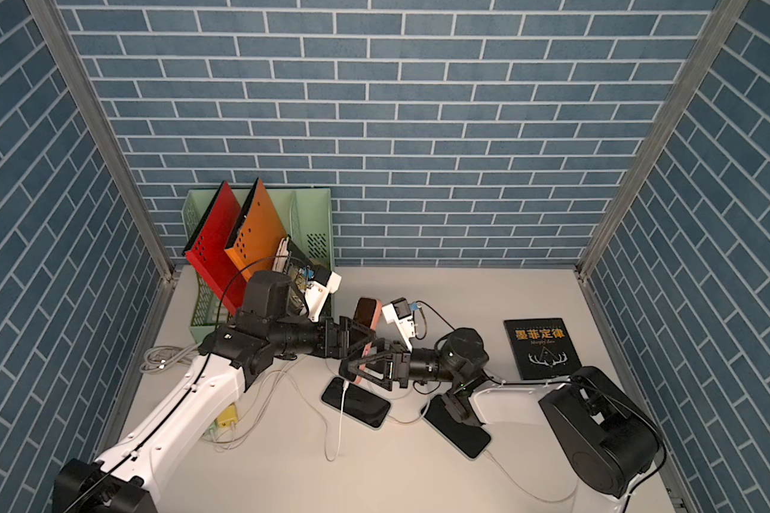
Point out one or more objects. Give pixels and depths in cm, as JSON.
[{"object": "black phone right side", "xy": [472, 439], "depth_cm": 90.8}, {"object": "green plastic file organizer", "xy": [307, 218], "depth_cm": 107.5}, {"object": "white cable to right phone", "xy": [485, 450], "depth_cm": 89.8}, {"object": "red book", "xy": [221, 229], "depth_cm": 87.8}, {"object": "black Moon and Sixpence book", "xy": [300, 266], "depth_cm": 99.9}, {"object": "black book with deer", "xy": [540, 347], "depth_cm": 105.5}]
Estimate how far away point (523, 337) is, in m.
1.074
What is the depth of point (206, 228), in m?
0.885
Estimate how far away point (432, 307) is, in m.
0.864
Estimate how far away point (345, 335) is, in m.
0.680
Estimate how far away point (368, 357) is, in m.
0.715
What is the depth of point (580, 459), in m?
0.520
